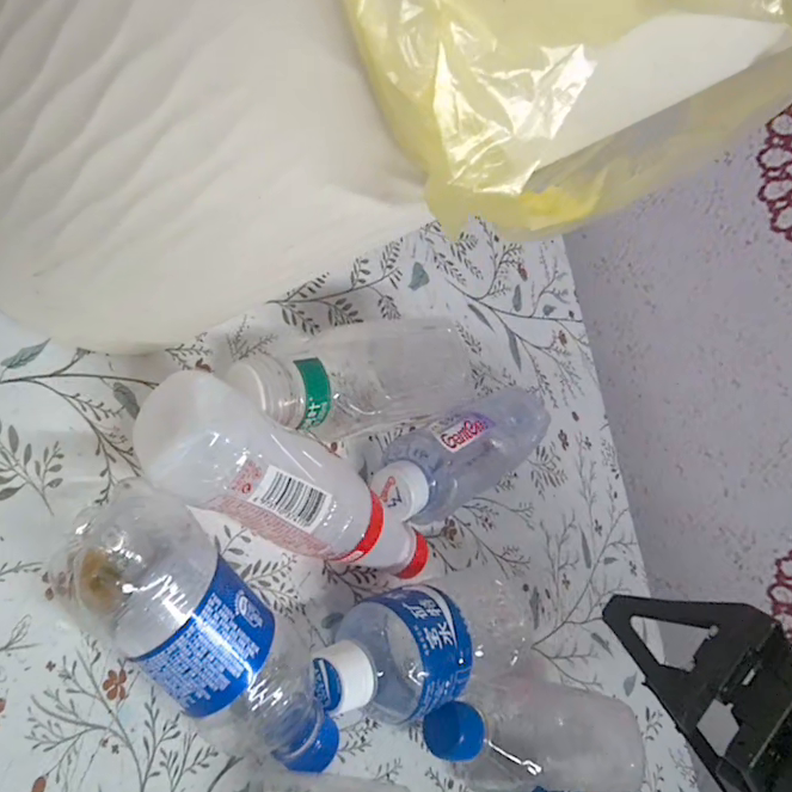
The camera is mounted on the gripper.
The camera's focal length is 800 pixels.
> Compared to 8 cm, is the blue-labelled bottle at (152, 589) wider? Reply YES or NO.
NO
> How far is the blue-labelled bottle at (152, 589) to the blue label at (208, 664)?
4.1 cm
> What is the depth value of the blue-labelled bottle at (152, 589)?
31.6 cm
> The blue-labelled bottle at (152, 589): how long?
15.5 cm
